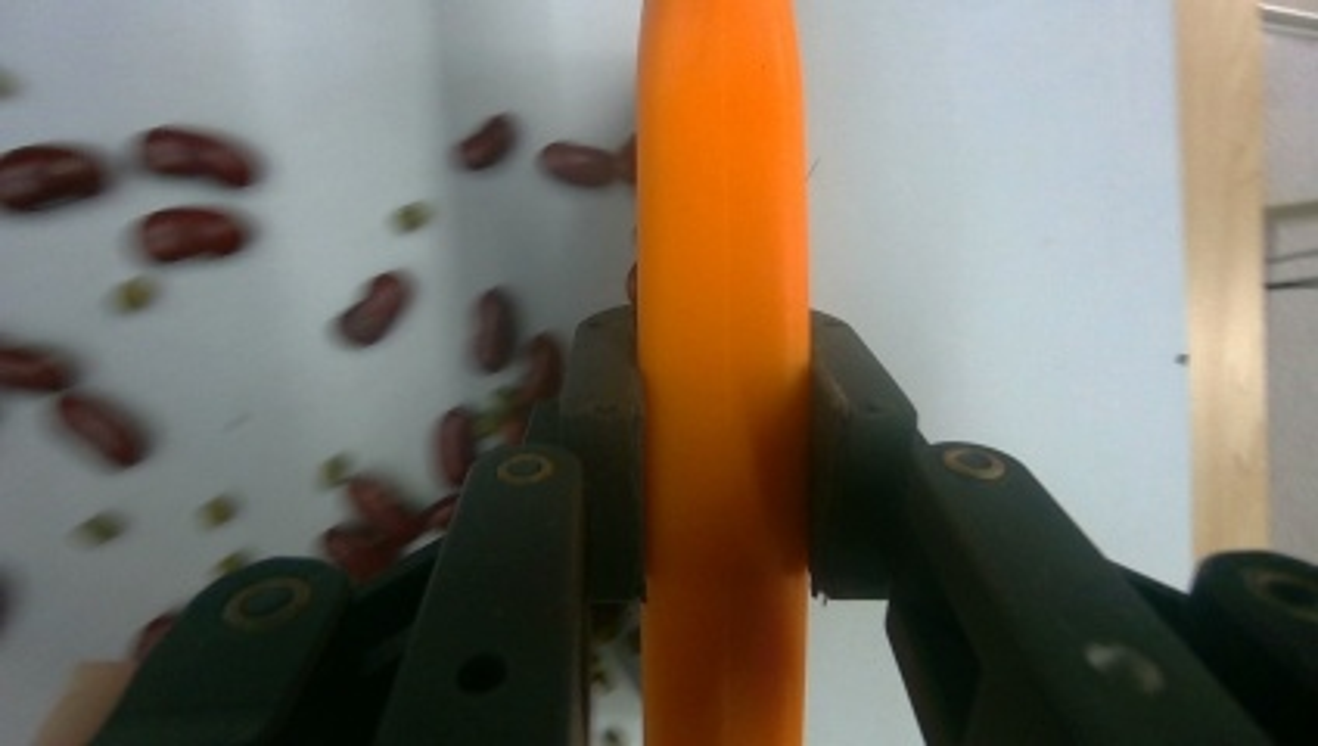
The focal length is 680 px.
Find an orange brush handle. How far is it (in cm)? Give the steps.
Position in the image: (725, 309)
Endpoints: (641, 373), (809, 373)
Apparent size = 809 - 641 = 168 px
Physical size ≈ 2.0 cm
Distance from the camera = focal length · physical size / apparent size = 680 · 2.0 / 168 = 8.1 cm
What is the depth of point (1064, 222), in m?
0.214
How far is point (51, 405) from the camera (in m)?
0.106
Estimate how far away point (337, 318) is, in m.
0.123
